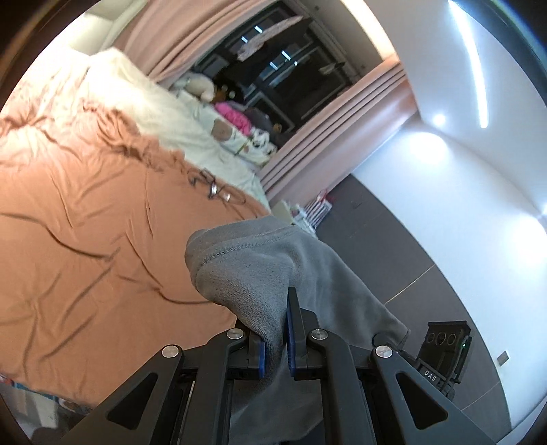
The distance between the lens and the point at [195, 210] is 74 centimeters.
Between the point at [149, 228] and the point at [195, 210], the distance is 24 centimeters.
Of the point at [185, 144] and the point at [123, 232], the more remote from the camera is the point at [185, 144].
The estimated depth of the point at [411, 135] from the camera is 177 centimeters.
